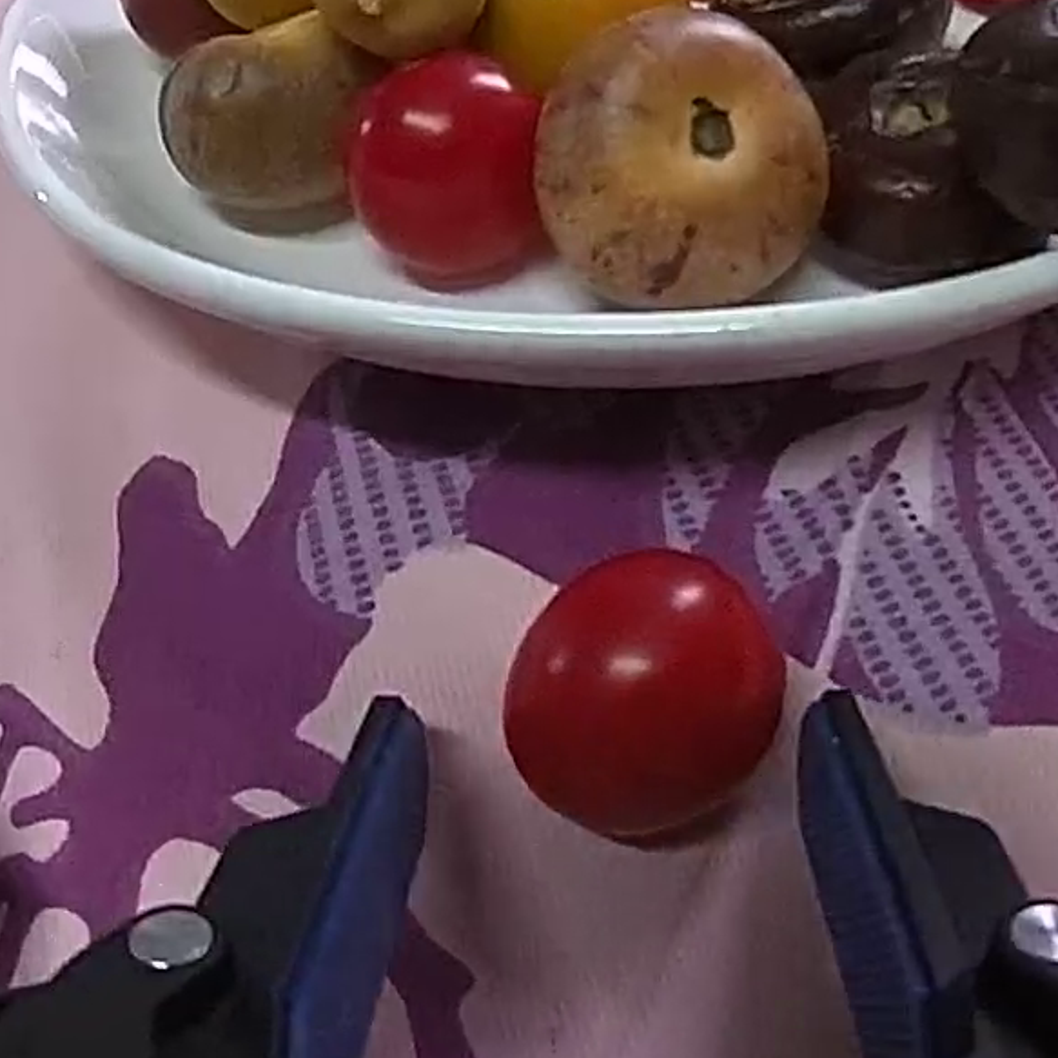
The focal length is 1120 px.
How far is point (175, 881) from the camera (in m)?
0.120
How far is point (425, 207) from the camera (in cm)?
15.1
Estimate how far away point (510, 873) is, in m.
0.119
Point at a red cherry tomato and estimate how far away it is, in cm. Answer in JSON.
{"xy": [645, 686], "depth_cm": 10.8}
